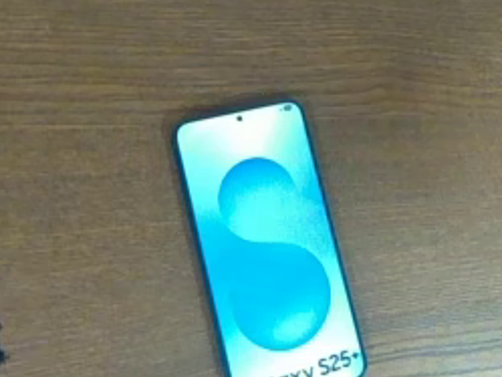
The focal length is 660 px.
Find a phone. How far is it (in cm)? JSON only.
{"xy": [255, 192], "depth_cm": 35.4}
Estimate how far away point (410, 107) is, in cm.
40.8
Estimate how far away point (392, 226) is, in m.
0.388
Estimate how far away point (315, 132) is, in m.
0.384
